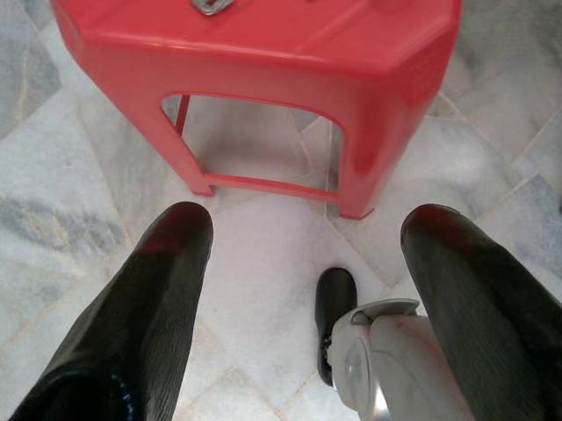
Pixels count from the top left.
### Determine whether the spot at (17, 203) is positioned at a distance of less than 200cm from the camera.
Yes.

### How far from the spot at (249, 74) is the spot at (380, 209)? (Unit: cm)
Approx. 47.1cm.

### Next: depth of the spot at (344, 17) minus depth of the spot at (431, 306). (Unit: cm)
Approx. 12.3cm.

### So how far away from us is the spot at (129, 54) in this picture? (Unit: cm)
Approx. 22.6cm.

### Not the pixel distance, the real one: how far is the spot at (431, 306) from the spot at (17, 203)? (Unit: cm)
Approx. 82.0cm.

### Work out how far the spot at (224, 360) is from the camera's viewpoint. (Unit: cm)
Approx. 62.5cm.

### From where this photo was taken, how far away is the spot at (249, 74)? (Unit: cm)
Approx. 22.0cm.

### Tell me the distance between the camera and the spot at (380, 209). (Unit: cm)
Approx. 64.0cm.

